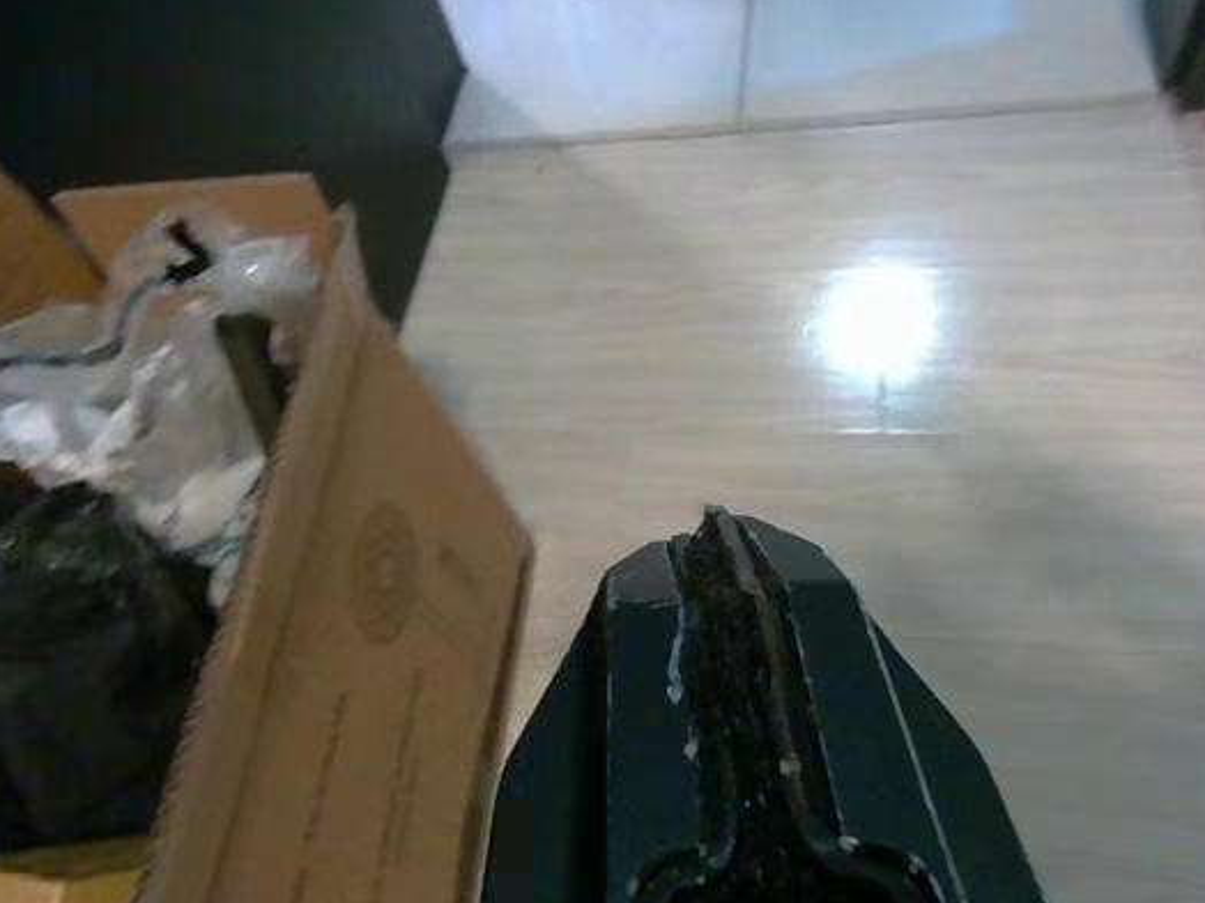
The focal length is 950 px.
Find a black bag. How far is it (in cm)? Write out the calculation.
Position in the image: (65, 651)
Edge pixels: (23, 802), (116, 511)
Apparent size = √((116 − 23)² + (802 − 511)²) = 305 px
True size ≈ 13.9 cm
Distance = focal length × true size ÷ apparent size = 950 × 13.9 ÷ 305 = 43.3 cm
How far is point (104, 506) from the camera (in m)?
0.470
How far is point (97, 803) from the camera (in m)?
0.447
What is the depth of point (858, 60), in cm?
100.9
